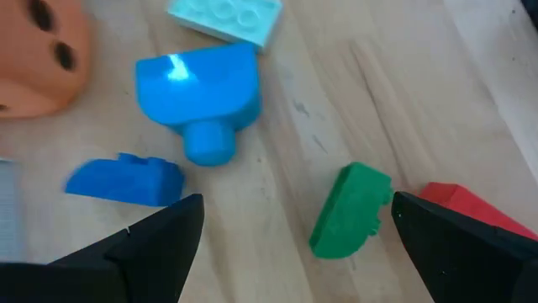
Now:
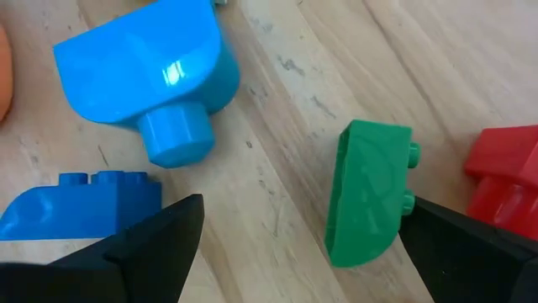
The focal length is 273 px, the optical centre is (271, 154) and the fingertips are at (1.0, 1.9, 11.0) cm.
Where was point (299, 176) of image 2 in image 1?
[292, 190]
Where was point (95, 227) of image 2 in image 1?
[139, 196]
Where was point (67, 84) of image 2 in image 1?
[143, 92]
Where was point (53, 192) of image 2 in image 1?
[112, 165]
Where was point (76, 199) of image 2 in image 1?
[128, 173]
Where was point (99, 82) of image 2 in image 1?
[165, 95]
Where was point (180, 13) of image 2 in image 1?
[233, 60]
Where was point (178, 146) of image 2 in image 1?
[211, 151]
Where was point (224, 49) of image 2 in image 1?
[258, 90]
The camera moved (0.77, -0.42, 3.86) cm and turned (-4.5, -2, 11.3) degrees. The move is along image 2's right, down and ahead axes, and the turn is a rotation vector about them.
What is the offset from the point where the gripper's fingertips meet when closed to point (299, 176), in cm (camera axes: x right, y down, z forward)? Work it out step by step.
Same point in image 1: (292, 190)
Lens distortion: small
Without the rotation = (292, 190) rotated by (4.5, 2, -11.3) degrees = (306, 163)
Disparity in y = 163 - 176 = -13 px
Pixels from centre = 163 - 154 = 9 px
Depth = (focal length * move down - pixels from centre * move ahead) / disparity = (273 * (-0.42) - 9 * 3.86) / (-13) = (-114.66 - 34.74) / (-13) = -149.4 / (-13) = 11.5 cm
Right of the camera = (x - centre x) * depth / focal length = (299 - 271) * 11.5 / 273 = 1.2 cm
Down from the camera = (y - centre y) * depth / focal length = (176 - 154) * 11.5 / 273 = 0.9 cm
From the fingertips = (right, down, depth) - fingertips = (1.2, 0.9, 11.5) - (1.0, 1.9, 11.0) = (0.2, -1.0, 0.5) cm
Would the fingertips close on that exact spot? maybe
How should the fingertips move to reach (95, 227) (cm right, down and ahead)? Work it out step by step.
Same point in image 1: (139, 196)
Lens distortion: small
Without the rotation = (139, 196) rotated by (4.5, 2, -11.3) degrees = (160, 197)
Disparity in x = 160 - 95 = 65 px
Pixels from centre = 160 - 271 = -111 px
Depth = (focal length * move right - pixels from centre * move ahead) / disparity = (273 * 0.77 - (-111) * 3.86) / 65 = (210.21 - (-428.46)) / 65 = 638.67 / 65 = 9.8 cm
Right of the camera = (x - centre x) * depth / focal length = (95 - 271) * 9.8 / 273 = -6.3 cm
Down from the camera = (y - centre y) * depth / focal length = (227 - 154) * 9.8 / 273 = 2.6 cm
From the fingertips = (right, down, depth) - fingertips = (-6.3, 2.6, 9.8) - (1.0, 1.9, 11.0) = (-7.3, 0.7, -1.2) cm
Would the fingertips close on that exact spot? no
